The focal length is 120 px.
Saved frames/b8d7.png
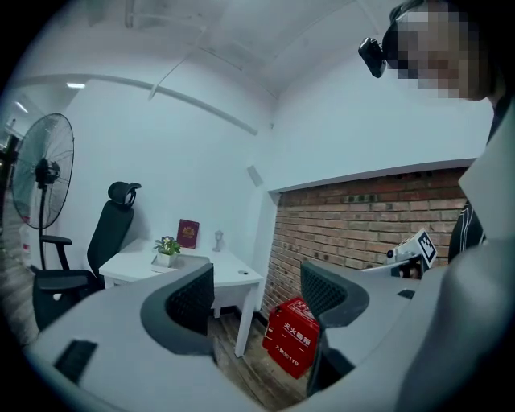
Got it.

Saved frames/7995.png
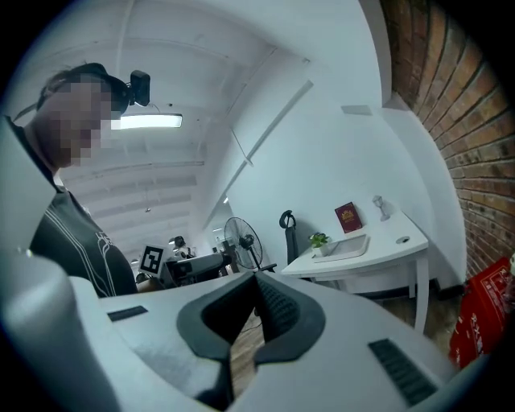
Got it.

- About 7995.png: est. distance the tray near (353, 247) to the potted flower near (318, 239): 0.191 meters
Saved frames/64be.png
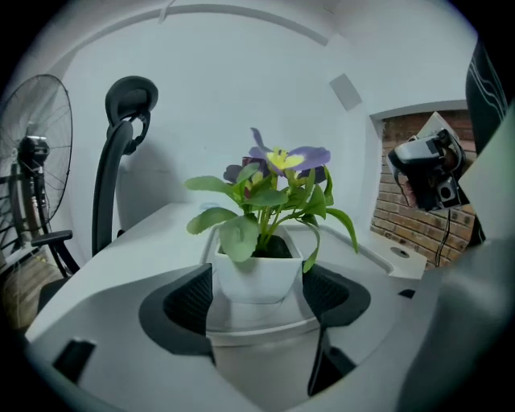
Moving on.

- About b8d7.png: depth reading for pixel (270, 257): 1.150 meters
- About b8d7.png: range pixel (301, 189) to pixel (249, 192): 0.531 meters
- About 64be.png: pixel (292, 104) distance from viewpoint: 0.510 meters
